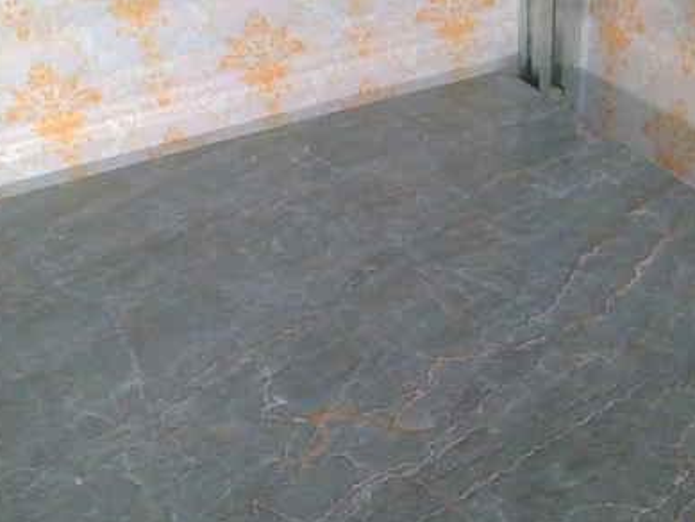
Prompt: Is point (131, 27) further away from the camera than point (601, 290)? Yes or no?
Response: Yes

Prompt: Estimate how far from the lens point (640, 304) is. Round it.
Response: Around 28 cm.

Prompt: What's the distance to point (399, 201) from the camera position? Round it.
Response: 37 cm or so.

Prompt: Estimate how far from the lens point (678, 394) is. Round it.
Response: I'd say 24 cm.

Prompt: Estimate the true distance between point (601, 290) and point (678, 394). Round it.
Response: Close to 6 cm.

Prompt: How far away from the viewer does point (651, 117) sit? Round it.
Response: Around 46 cm.

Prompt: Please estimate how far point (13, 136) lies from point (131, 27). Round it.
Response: Estimated: 11 cm.

